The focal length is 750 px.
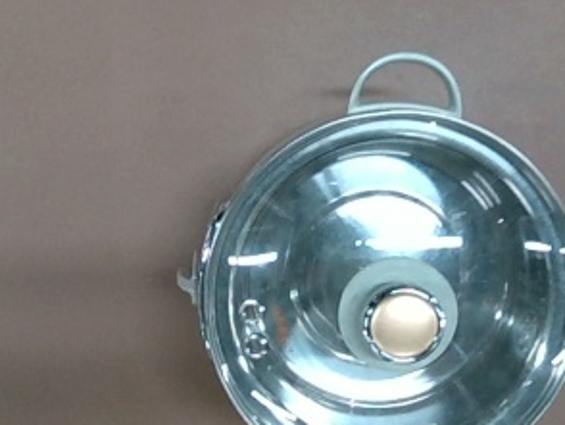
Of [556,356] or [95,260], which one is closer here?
[556,356]

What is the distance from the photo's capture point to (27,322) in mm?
605

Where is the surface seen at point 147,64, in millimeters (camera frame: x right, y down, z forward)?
(-104, -114, 589)

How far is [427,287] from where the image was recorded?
1.391 feet

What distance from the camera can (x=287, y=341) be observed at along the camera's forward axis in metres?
0.54

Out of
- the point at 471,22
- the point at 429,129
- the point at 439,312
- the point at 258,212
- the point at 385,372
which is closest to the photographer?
the point at 439,312

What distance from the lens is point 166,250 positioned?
0.60 metres

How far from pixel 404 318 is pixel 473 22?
27.2 cm

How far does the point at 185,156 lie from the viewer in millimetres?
593

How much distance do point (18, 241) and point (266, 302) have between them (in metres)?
0.22

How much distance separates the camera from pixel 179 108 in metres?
0.59

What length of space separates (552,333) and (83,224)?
1.192 ft

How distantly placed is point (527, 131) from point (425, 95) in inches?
3.36

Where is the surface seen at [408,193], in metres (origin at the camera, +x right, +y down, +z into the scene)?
(0.095, -0.014, 0.558)

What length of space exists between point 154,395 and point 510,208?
31.8cm

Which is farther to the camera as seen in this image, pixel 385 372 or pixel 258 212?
pixel 385 372

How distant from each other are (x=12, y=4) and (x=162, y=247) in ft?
0.72

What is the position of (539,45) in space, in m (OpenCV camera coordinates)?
(0.198, -0.128, 0.579)

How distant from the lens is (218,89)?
1.931ft

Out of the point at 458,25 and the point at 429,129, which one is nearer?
the point at 429,129

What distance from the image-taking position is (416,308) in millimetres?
419

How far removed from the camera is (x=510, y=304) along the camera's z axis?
0.52 m

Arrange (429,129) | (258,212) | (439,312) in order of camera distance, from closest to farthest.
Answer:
(439,312), (429,129), (258,212)
